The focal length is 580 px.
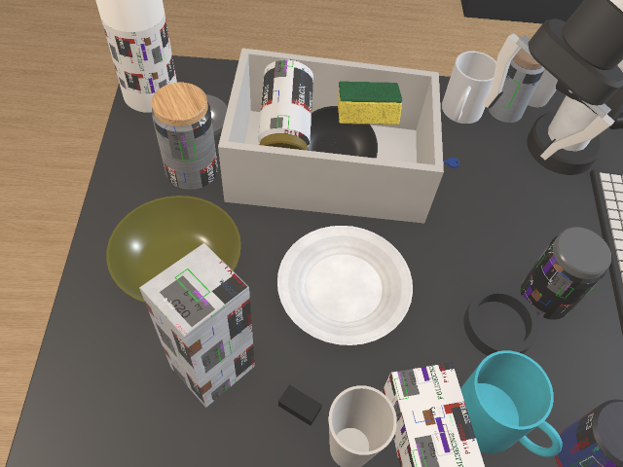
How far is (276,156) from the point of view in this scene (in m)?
0.775

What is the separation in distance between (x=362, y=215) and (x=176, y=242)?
0.884 ft

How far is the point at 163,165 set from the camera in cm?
90.3

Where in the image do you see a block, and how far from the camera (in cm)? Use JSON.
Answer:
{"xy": [300, 405], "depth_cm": 69.1}

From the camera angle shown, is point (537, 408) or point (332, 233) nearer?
point (537, 408)

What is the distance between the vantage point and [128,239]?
2.602 feet

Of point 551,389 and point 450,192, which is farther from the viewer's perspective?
point 450,192

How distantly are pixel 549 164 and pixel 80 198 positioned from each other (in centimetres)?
125.5

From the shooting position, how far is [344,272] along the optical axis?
0.810 m

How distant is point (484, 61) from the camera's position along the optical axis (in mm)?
960

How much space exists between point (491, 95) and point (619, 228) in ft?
1.354

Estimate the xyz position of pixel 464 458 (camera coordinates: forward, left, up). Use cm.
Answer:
(61.7, -16.5, -24.2)

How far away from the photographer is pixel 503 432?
2.021 ft

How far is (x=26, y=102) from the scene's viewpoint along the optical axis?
1844 mm

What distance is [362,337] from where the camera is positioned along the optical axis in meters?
0.744

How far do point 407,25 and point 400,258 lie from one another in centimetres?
161.3

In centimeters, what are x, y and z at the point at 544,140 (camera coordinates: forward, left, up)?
(93.3, -38.3, 15.3)
